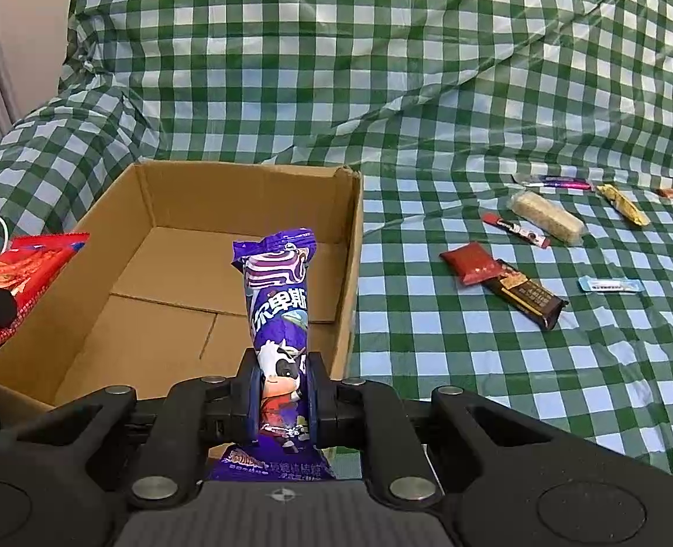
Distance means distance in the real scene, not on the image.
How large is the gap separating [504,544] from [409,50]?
2.325 ft

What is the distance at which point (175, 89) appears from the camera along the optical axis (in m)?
0.661

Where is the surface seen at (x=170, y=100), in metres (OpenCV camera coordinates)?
(-0.280, -0.298, 0.671)

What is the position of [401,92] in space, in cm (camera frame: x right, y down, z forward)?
(10.9, -28.7, 65.3)

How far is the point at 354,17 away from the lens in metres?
0.612

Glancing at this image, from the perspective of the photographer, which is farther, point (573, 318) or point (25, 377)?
point (573, 318)

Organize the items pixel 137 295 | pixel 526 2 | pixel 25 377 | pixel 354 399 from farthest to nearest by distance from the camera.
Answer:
1. pixel 526 2
2. pixel 137 295
3. pixel 25 377
4. pixel 354 399

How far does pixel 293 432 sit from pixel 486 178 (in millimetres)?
653

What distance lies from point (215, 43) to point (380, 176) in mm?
350

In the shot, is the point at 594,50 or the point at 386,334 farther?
the point at 594,50

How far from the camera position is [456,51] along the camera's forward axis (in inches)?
24.55

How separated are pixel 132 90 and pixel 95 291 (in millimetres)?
421

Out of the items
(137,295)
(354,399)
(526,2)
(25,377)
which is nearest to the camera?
(354,399)

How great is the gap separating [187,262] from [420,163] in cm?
40.0

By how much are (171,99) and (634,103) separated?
85.1cm

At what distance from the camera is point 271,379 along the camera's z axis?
0.123m

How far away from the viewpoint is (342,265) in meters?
0.500

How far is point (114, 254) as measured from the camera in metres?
0.460

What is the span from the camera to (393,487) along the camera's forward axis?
6.0 cm

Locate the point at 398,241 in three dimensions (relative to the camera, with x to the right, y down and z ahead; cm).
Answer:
(8.3, -4.2, 57.5)

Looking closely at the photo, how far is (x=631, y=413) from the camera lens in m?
0.364

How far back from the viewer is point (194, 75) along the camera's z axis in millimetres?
651

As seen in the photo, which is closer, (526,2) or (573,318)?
(573,318)
